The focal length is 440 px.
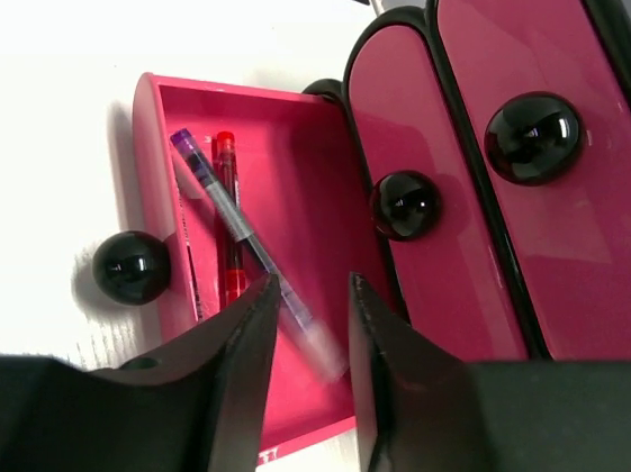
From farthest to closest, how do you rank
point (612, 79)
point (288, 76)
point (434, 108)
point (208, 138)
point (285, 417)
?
point (288, 76) → point (208, 138) → point (285, 417) → point (434, 108) → point (612, 79)

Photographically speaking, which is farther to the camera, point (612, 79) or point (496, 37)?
point (496, 37)

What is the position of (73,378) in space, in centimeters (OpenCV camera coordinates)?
(-2.1, 1.3, 3.9)

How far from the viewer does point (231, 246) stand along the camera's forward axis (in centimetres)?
21.6

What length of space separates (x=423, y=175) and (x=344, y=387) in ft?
0.382

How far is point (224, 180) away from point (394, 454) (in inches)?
7.28

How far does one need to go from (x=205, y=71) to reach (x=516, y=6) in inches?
7.04

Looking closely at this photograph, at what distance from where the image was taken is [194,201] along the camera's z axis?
223mm

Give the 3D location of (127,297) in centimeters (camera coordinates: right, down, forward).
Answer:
(-7.2, 2.4, 17.2)

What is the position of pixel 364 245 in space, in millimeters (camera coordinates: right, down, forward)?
(30, 6, 267)

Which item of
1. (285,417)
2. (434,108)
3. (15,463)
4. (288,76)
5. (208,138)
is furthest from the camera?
(288,76)

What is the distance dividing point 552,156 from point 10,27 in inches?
9.36

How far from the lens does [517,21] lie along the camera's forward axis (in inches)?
6.04

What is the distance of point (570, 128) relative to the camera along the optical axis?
0.432 feet

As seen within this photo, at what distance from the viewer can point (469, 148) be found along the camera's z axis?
171mm

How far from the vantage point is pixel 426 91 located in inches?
7.40

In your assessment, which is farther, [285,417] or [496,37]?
[285,417]

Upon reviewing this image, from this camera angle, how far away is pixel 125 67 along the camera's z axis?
9.25 inches

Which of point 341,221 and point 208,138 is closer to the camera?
point 208,138

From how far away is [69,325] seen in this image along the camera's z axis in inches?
7.12

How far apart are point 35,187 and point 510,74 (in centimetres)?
19.7

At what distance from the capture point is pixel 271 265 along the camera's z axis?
0.724 ft
